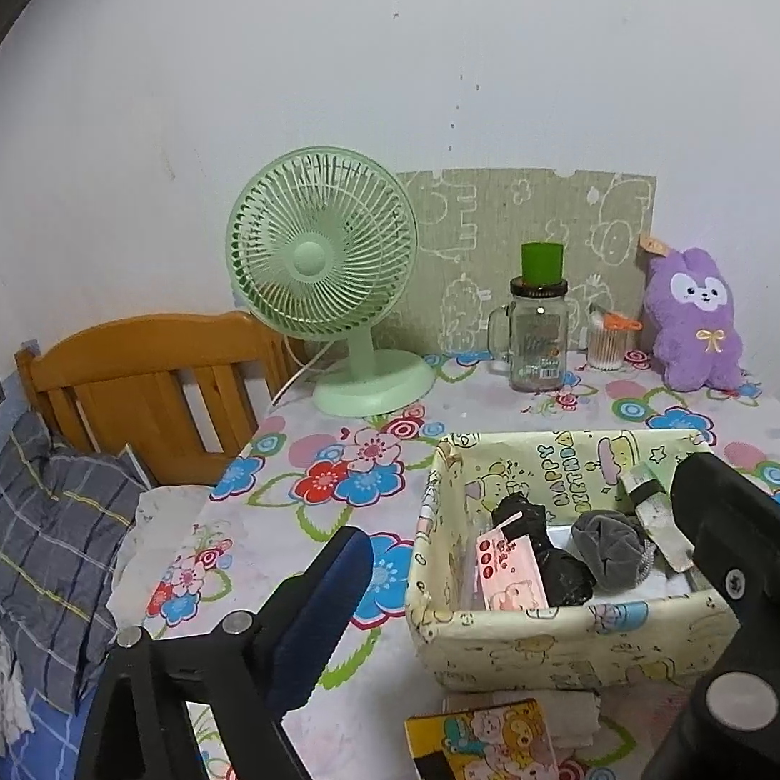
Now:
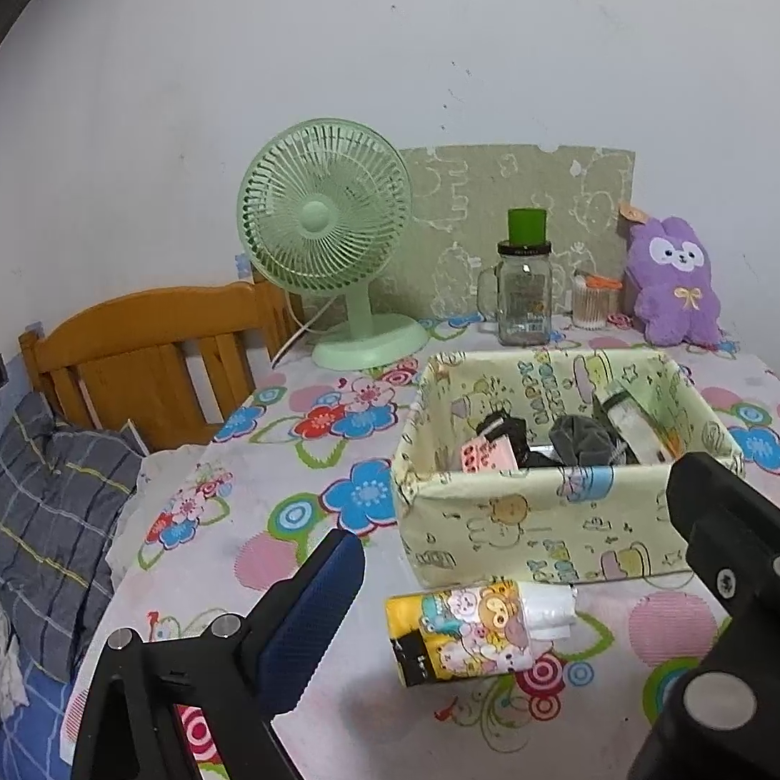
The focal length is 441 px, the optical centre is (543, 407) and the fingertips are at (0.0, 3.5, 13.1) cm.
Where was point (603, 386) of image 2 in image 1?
[629, 468]
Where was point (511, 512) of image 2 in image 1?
[536, 644]
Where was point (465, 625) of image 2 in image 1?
[489, 746]
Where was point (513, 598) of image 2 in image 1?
[537, 719]
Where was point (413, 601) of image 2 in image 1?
[434, 724]
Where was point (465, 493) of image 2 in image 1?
[489, 635]
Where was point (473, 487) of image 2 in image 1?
[497, 629]
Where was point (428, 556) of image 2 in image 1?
[448, 674]
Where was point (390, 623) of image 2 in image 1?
[412, 744]
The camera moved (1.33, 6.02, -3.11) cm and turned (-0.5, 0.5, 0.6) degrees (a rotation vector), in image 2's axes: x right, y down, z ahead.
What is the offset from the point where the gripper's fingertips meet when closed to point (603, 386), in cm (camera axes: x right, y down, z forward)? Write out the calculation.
In image 1: (629, 468)
Lens distortion: small
Without the rotation = (629, 468) rotated by (0.5, -0.5, -0.6) degrees = (626, 463)
Shift in y = 463 − 386 = 77 px
Pixels from centre = 463 − 407 = 56 px
Depth = (focal length × move down − pixels from centre × move ahead) / shift = (441 × 6.02 − 56 × (-3.11)) / 77 = (2654.82 − (-174.16)) / 77 = 2828.98 / 77 = 36.7 cm
Right of the camera = (x − centre x) × depth / focal length = (603 − 543) × 36.7 / 441 = 5.0 cm
Down from the camera = (y − centre y) × depth / focal length = (386 − 407) × 36.7 / 441 = -1.7 cm
From the fingertips = (right, down, depth) − fingertips = (5.0, -1.7, 36.7) − (0.0, 3.5, 13.1) = (5.0, -5.2, 23.6) cm
Would the fingertips close on that exact spot? no
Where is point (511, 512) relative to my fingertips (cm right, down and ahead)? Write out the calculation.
In image 1: (536, 644)
Lens distortion: too large to triangulate
Depth ≈ 22.7 cm
Right of the camera = (x − centre x) × depth / focal length = (511 − 543) × 22.7 / 441 = -1.6 cm
Down from the camera = (y − centre y) × depth / focal length = (512 − 407) × 22.7 / 441 = 5.4 cm
From the fingertips = (right, down, depth) − fingertips = (-1.6, 5.4, 22.7) − (0.0, 3.5, 13.1) = (-1.6, 1.9, 9.6) cm
Would the fingertips close on that exact spot? no
